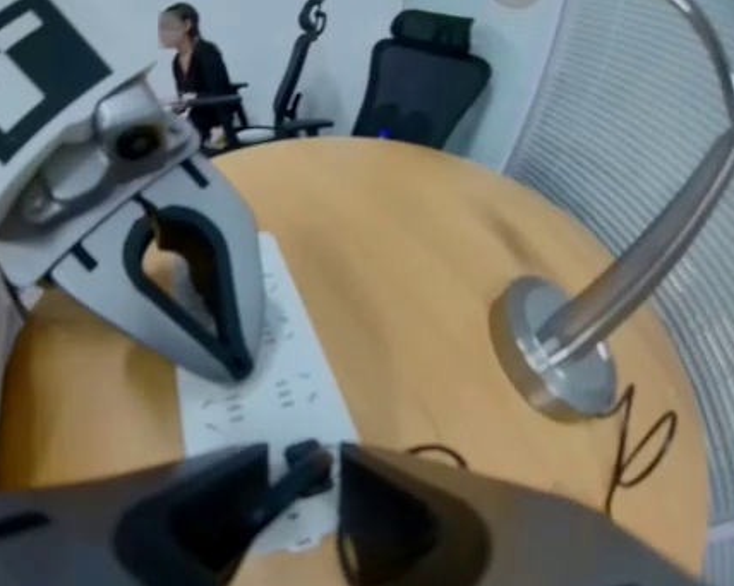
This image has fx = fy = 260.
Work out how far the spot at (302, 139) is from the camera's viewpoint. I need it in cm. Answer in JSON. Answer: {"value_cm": 49.3}
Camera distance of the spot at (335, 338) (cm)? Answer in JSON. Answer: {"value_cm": 19.9}
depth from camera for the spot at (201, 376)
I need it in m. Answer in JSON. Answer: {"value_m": 0.103}
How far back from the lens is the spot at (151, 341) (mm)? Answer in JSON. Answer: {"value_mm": 85}
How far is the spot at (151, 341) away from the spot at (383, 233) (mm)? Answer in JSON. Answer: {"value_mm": 269}
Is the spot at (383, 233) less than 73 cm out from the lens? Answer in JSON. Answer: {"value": true}
